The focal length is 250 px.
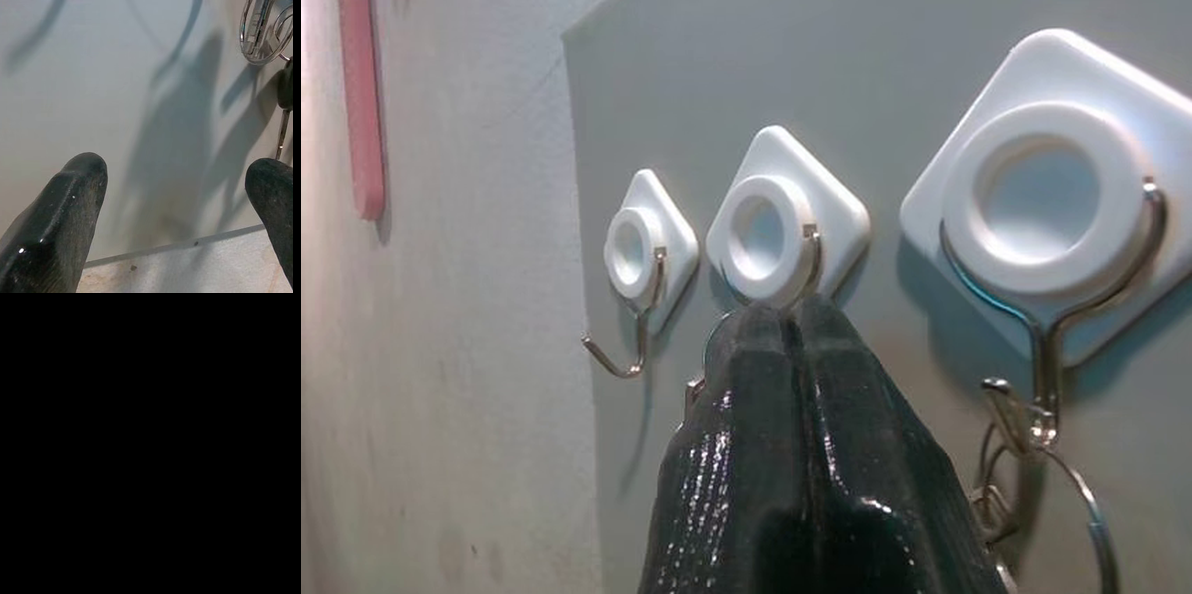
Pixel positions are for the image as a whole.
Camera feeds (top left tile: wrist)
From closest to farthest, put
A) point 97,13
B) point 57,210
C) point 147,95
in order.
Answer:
point 57,210, point 97,13, point 147,95

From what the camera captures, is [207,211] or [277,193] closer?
[277,193]

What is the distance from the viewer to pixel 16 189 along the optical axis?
120 millimetres

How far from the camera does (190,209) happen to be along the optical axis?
0.169m

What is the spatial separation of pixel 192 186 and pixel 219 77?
0.070 meters

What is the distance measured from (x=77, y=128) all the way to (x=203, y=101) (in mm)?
70

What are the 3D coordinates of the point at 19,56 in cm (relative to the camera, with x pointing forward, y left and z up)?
(10.2, 5.1, 3.6)

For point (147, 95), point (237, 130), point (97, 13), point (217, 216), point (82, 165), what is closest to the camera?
point (82, 165)

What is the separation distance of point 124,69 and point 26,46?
0.042m

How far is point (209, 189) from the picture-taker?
0.553 ft

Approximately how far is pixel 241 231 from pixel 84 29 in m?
0.186

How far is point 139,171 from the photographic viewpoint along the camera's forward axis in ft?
0.466

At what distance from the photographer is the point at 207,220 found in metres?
0.180

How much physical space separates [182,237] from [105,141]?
95mm

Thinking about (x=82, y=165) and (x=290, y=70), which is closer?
(x=82, y=165)

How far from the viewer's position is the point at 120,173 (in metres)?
0.138

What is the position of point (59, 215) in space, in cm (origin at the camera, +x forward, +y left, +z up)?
(6.2, 2.1, -1.7)

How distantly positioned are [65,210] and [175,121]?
0.089 metres

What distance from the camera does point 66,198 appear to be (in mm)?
67

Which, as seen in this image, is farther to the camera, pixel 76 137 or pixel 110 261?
pixel 110 261

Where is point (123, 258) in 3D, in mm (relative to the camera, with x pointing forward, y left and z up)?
(164, 15, -73)

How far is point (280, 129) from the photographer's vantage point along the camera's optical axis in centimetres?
17.2

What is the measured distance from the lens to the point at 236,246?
208mm
